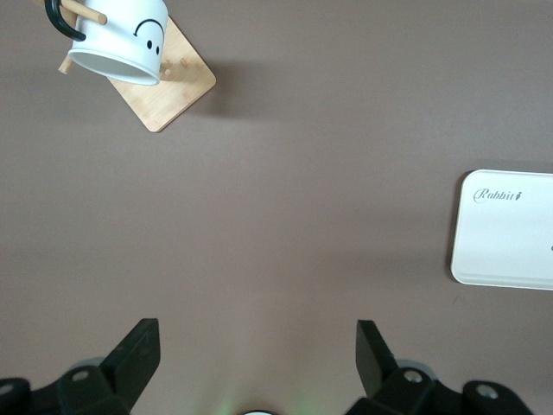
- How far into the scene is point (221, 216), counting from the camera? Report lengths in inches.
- approximately 25.8 in
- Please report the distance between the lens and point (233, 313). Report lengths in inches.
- approximately 26.8 in
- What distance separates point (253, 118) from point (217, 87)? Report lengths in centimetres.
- approximately 8.8 cm
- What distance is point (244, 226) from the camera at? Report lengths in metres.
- approximately 0.656 m
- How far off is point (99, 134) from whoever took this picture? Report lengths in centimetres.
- approximately 64.4 cm
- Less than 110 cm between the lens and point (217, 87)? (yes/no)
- yes
